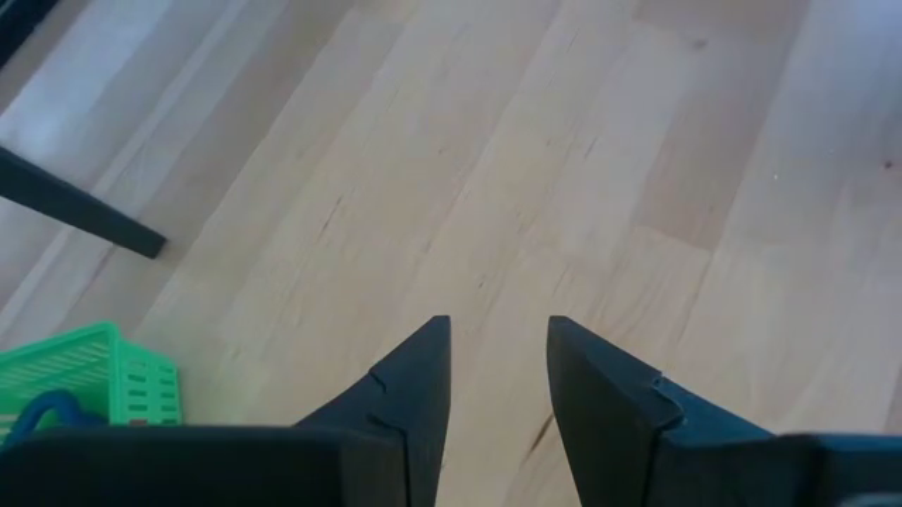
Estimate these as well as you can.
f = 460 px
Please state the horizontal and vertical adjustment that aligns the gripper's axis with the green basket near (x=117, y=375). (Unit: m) left 0.167 m; down 0.067 m
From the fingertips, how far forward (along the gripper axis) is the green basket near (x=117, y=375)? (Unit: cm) 8.1 cm
